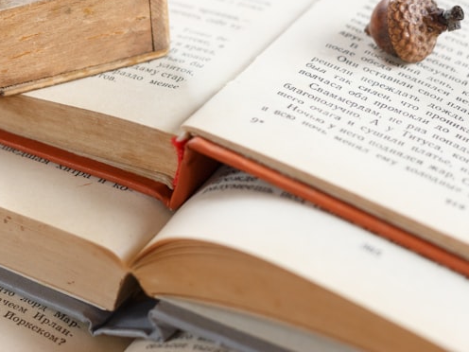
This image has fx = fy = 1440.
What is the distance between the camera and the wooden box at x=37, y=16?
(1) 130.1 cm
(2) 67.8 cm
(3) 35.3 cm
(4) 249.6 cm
3
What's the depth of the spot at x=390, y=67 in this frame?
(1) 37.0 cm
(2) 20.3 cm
1
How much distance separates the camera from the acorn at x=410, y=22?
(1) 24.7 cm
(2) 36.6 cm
2
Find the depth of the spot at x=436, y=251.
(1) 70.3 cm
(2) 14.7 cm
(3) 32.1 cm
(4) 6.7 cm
3
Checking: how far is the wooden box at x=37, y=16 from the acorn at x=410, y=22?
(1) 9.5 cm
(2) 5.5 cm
1
